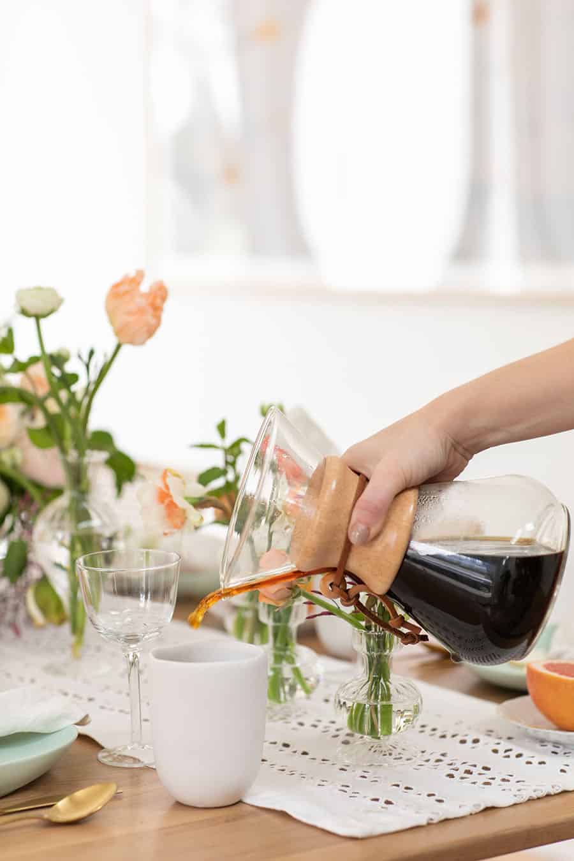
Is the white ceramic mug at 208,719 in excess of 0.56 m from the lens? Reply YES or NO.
YES

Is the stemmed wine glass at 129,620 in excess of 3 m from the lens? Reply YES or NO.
NO

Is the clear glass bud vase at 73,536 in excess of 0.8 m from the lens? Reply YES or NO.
YES

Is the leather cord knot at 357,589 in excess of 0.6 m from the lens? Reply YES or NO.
YES

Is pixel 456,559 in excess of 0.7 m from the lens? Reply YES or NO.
YES

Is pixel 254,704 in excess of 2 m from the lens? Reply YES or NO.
NO

